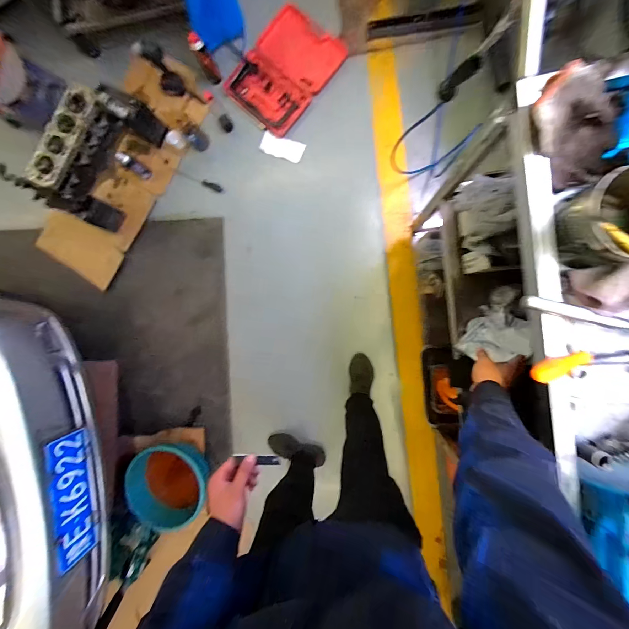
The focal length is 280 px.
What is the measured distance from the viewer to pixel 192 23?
1252 mm

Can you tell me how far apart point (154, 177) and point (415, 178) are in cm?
142.7

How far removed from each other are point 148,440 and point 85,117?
1609mm

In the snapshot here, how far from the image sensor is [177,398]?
1.534 metres

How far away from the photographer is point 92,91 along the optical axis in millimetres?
1293

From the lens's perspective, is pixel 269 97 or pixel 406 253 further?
pixel 269 97

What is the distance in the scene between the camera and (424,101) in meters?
1.305

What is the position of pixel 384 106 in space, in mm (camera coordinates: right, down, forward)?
(338, -1001, 1353)

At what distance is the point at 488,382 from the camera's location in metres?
0.566

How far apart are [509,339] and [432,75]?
4.237 feet

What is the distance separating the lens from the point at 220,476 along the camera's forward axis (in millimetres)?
503

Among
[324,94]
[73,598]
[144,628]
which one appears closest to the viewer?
[144,628]

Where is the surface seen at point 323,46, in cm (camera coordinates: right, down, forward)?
(4.8, -137.8, 144.3)

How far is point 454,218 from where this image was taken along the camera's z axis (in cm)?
82.9

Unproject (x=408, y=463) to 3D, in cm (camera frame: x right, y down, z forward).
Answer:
(45.1, 71.5, 134.7)

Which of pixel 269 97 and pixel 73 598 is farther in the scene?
pixel 269 97

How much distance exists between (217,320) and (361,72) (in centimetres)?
142.7

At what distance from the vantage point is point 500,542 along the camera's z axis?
282 mm

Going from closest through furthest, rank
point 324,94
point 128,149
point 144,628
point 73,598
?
point 144,628, point 73,598, point 324,94, point 128,149

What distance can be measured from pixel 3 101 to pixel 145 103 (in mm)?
845

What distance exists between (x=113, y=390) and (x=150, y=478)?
1.609 feet

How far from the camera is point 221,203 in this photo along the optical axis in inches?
59.12
